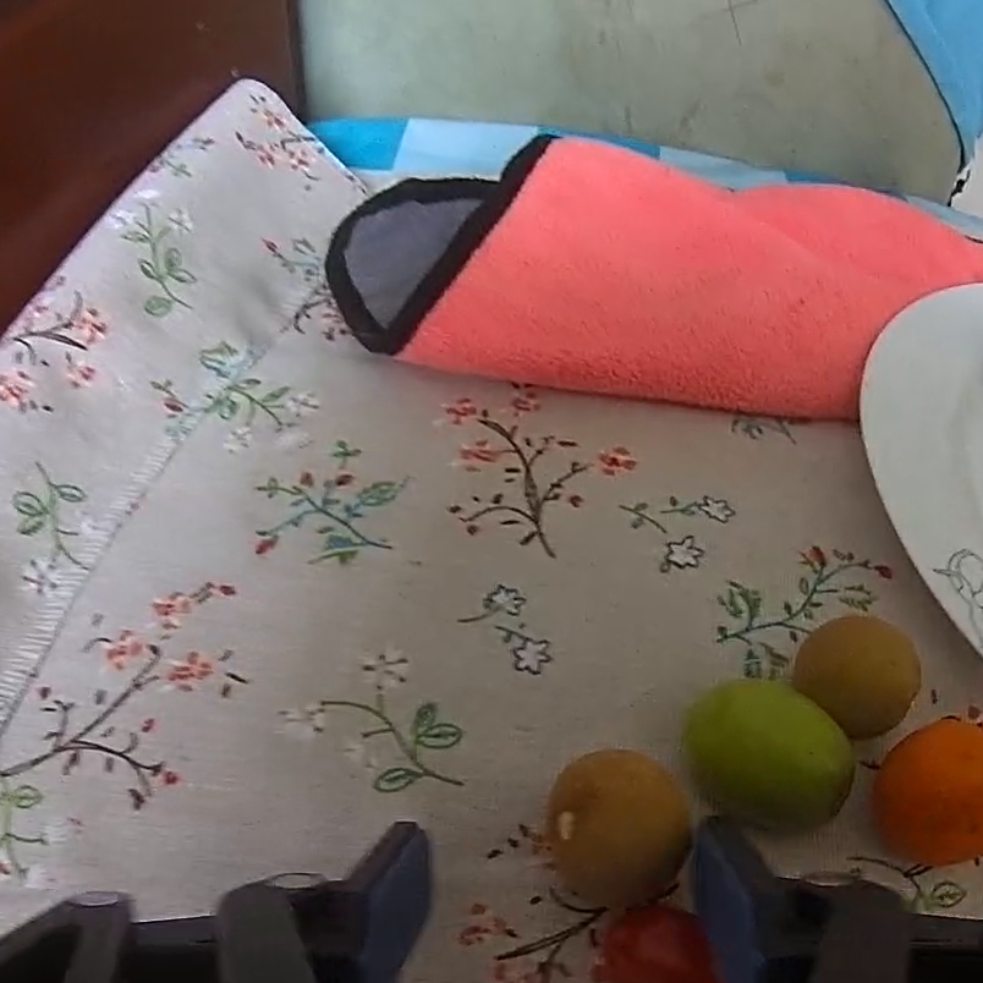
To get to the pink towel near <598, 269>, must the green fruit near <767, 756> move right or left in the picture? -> left
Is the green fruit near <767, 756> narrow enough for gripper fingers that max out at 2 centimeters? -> no
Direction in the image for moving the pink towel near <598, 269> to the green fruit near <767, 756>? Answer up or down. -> down
